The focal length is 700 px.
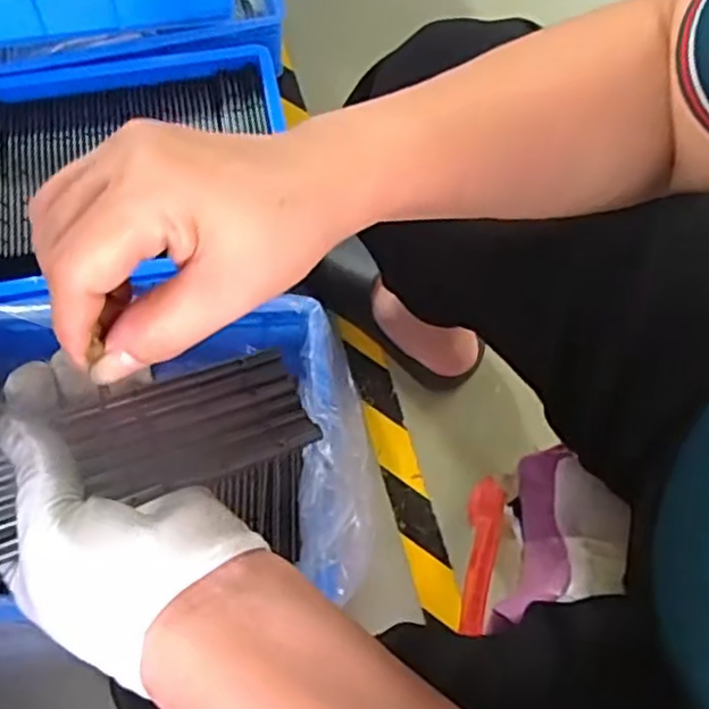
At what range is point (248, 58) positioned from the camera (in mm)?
875

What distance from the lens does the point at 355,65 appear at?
1029mm

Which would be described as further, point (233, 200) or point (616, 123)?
point (616, 123)

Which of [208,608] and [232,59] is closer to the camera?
[208,608]

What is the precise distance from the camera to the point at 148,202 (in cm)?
21.6

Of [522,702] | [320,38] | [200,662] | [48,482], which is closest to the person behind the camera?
[200,662]

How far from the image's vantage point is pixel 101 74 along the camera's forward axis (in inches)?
33.13

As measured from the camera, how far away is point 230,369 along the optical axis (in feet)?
1.05

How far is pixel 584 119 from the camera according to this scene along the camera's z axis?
0.32 m

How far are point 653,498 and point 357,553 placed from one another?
282mm

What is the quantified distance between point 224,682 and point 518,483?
40.5 cm

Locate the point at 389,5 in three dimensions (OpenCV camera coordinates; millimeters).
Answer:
(51, -538, 1067)

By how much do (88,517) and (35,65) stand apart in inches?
31.83

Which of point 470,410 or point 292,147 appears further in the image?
point 470,410

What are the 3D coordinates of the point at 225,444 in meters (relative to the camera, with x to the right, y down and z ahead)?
(-0.058, 0.040, 0.309)

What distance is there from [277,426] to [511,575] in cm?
51.2

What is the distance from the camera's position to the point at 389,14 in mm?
1064

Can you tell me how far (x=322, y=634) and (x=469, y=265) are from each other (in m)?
0.30

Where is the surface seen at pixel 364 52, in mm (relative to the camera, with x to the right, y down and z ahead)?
(13, -456, 1046)

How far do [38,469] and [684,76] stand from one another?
310 mm

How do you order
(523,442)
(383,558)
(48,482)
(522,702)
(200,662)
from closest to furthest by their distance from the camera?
(200,662)
(48,482)
(522,702)
(383,558)
(523,442)

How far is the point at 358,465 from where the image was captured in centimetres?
74.2

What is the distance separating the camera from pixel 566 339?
0.47m
